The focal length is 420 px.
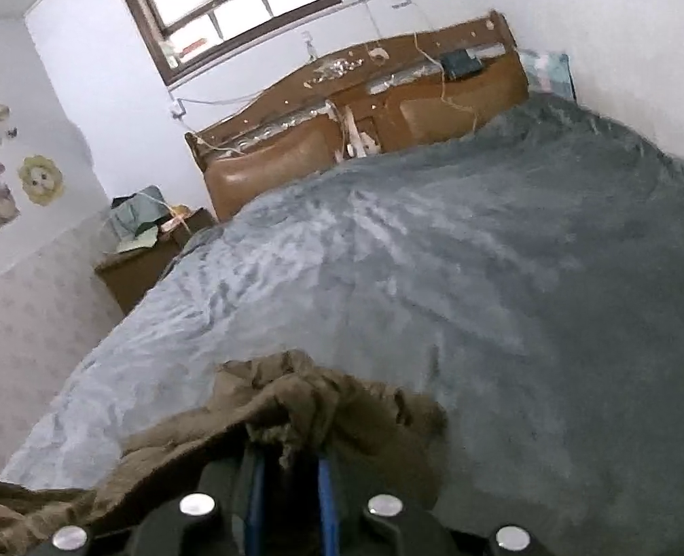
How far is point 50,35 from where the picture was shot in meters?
1.964

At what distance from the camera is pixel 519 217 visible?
0.903 m

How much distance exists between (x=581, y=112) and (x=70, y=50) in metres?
2.848

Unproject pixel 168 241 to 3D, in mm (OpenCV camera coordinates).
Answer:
(-916, -205, 2090)

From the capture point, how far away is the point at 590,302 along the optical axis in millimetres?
554

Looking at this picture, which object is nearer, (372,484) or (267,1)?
(372,484)

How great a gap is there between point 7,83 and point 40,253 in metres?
1.168

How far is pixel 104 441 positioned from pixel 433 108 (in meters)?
1.872

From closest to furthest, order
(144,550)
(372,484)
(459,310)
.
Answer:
(144,550)
(372,484)
(459,310)

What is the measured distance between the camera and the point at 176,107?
2.164 m

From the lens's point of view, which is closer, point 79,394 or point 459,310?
point 459,310

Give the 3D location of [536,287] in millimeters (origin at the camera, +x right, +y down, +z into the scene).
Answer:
(326, 11, 648)

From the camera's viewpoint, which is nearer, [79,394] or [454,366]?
[454,366]

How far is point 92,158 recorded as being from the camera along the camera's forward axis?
2.322 meters

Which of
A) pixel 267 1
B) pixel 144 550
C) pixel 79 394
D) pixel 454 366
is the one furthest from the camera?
pixel 267 1

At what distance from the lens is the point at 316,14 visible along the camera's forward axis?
6.212 ft

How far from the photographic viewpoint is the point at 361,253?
42.44 inches

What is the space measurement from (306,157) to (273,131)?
0.265 meters

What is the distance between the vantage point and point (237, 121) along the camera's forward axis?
215.4 cm

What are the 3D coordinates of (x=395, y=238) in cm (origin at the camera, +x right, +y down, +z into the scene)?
(13.9, -10.1, 107.2)

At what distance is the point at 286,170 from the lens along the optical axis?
211.9cm

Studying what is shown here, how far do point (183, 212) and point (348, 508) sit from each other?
8.185 ft

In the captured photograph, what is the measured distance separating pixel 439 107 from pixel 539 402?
1.718 meters
